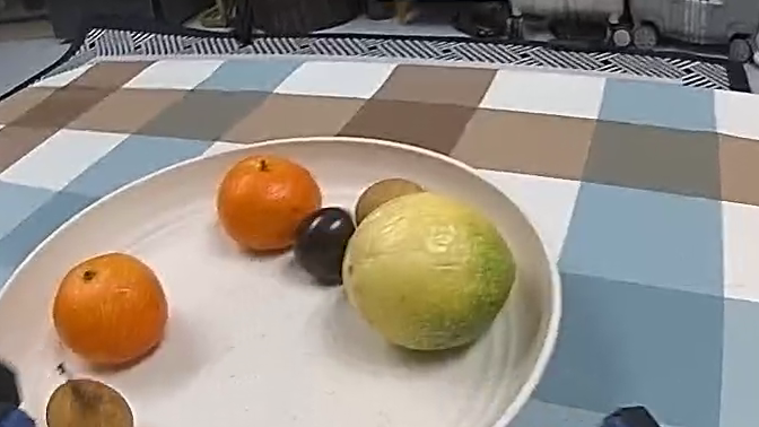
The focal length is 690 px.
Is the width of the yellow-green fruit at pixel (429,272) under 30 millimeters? No.
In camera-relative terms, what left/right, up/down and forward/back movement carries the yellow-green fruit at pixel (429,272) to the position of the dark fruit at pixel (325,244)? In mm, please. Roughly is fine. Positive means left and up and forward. +32, +7, +60
